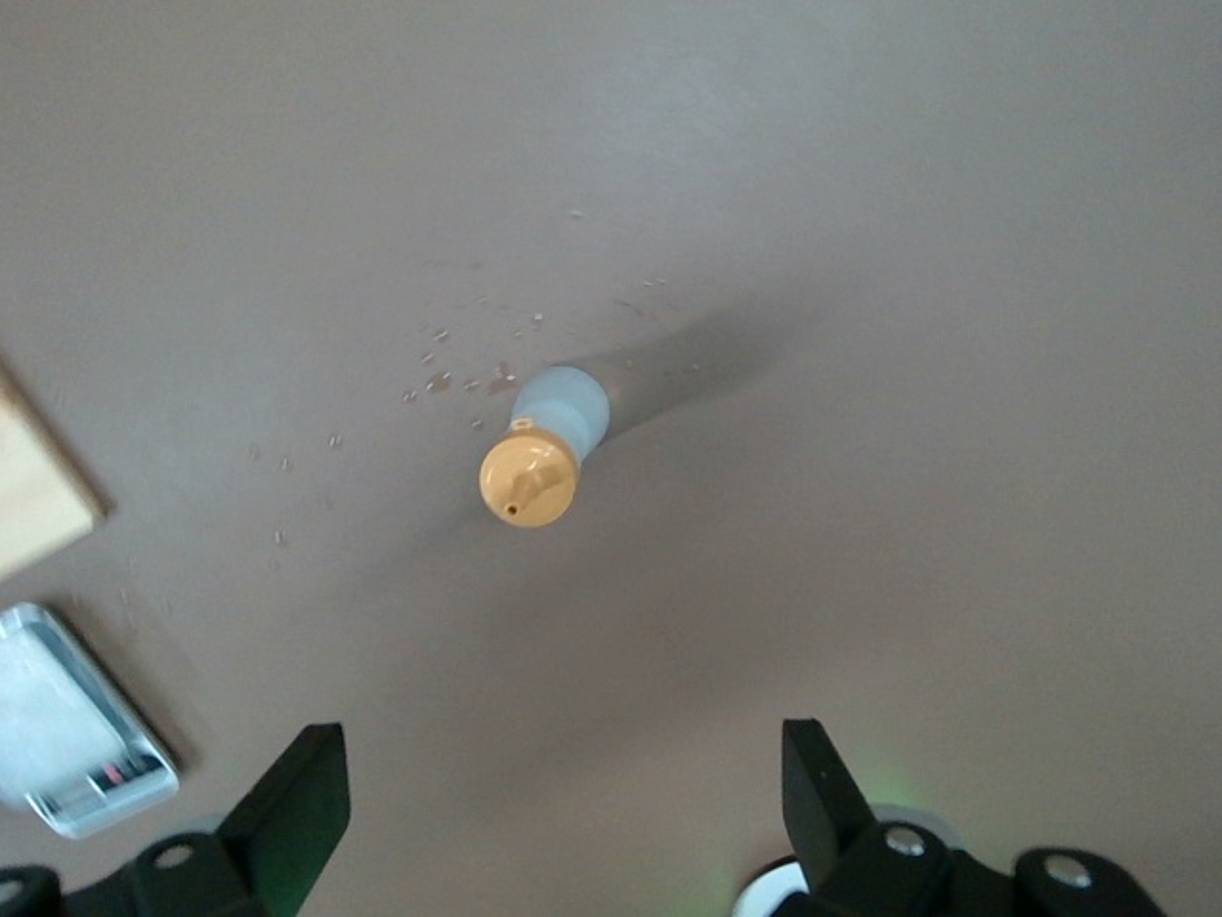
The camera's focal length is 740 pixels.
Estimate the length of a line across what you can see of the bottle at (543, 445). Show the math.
Physical size ≈ 4.6 cm
Opposite edges: (508, 428), (582, 465)
Apparent size = √((582 − 508)² + (465 − 428)²) = 83 px
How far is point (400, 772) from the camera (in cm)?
67.2
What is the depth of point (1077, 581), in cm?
57.6
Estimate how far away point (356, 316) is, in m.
0.543
